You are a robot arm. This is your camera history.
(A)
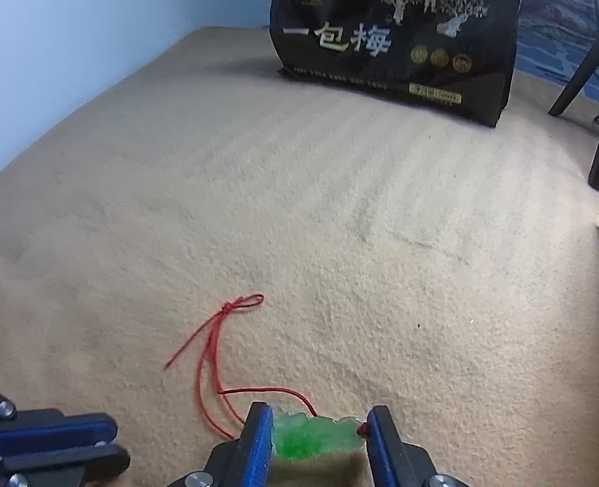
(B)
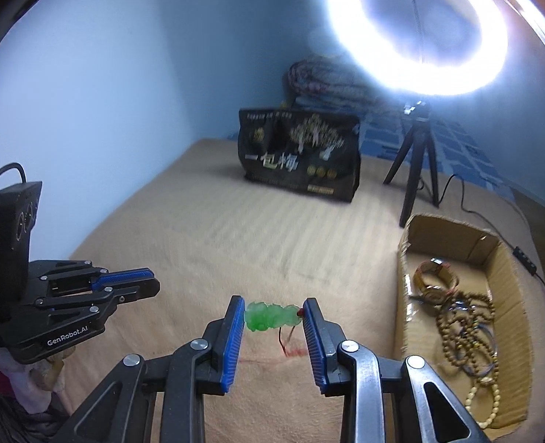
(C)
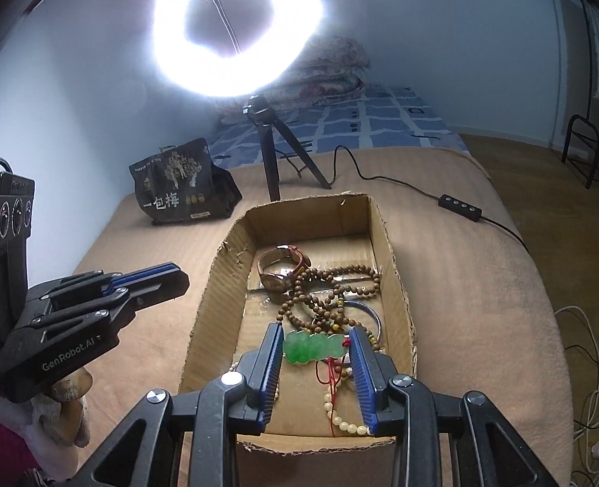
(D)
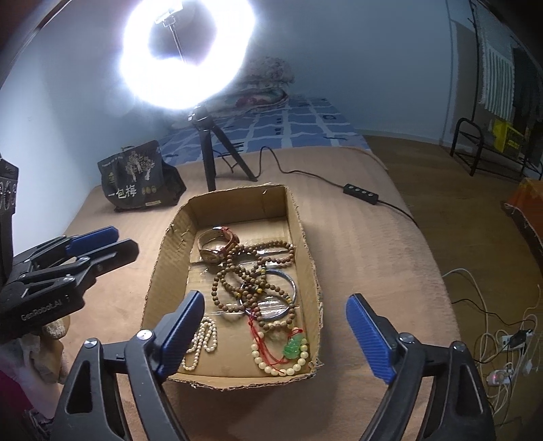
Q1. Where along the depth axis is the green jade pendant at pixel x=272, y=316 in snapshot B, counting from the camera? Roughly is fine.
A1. About 11 centimetres

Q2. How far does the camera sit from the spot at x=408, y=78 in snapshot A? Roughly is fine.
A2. About 30 centimetres

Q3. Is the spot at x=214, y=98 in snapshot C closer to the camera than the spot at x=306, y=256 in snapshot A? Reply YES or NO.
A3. NO

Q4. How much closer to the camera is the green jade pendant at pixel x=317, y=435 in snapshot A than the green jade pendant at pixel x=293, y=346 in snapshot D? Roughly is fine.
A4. 8 centimetres

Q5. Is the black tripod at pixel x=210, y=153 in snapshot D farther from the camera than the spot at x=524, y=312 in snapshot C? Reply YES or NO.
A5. YES

